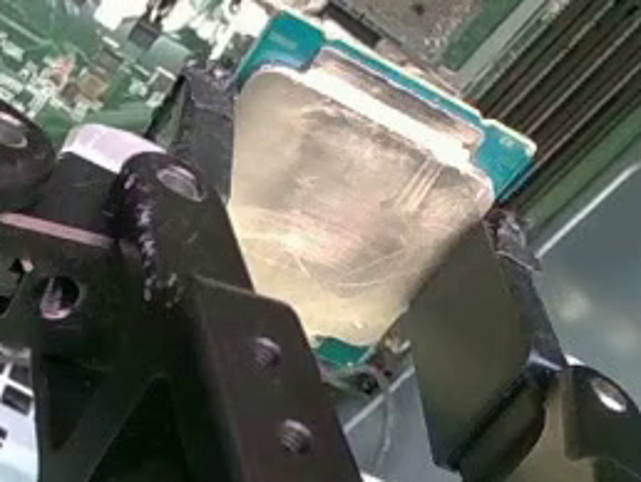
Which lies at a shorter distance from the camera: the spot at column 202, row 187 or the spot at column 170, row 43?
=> the spot at column 202, row 187
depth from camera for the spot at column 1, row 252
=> around 10.0 cm
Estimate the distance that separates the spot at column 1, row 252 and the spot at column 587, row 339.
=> around 20.5 cm
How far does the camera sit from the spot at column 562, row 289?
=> around 29.4 cm
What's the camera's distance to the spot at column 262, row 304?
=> around 9.3 cm
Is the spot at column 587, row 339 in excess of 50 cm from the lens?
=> no
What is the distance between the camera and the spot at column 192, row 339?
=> around 8.4 cm
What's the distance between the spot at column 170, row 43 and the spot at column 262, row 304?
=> around 19.9 cm
